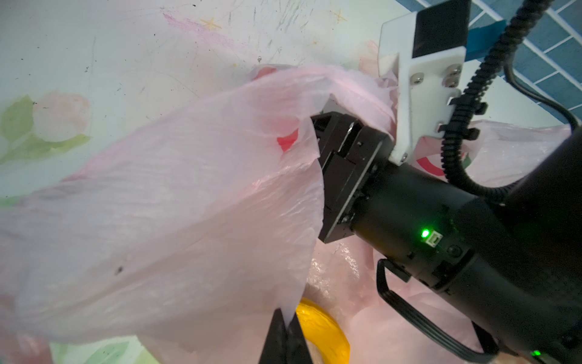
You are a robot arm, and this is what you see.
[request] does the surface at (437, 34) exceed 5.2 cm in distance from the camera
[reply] Yes.
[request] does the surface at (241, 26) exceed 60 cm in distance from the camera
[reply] No.
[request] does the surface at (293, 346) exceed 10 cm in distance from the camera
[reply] No.
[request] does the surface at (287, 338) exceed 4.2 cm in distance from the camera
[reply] Yes.
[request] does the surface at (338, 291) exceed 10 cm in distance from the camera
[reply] Yes.
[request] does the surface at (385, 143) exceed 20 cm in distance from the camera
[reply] No.
